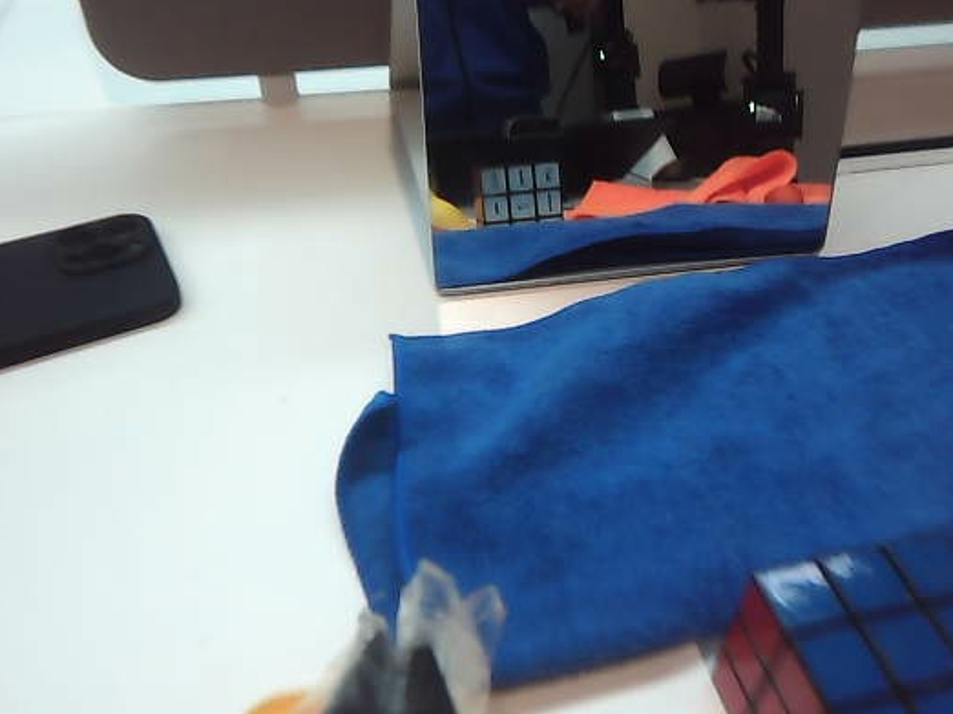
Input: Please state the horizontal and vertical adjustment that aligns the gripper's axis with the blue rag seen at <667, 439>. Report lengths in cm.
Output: right by 7.9 cm; down by 10.8 cm
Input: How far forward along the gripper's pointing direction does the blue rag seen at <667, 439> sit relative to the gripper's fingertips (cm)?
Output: 19.3 cm
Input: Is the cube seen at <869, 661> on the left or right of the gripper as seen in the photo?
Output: right
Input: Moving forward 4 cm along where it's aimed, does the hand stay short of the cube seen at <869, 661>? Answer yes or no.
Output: yes
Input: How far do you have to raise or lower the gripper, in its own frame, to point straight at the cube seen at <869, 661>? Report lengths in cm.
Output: down by 8.6 cm
